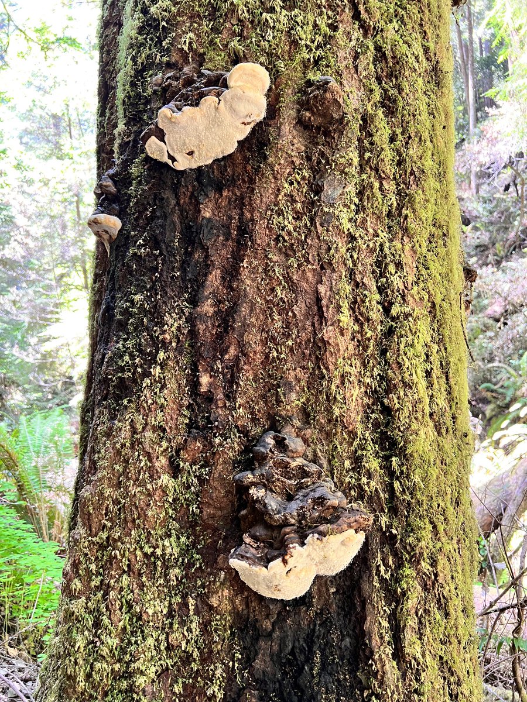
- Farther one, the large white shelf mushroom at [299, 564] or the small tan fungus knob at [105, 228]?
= small tan fungus knob
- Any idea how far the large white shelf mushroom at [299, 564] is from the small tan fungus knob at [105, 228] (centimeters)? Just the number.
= 72.2
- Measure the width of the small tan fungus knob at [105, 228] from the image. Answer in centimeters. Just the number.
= 5.8
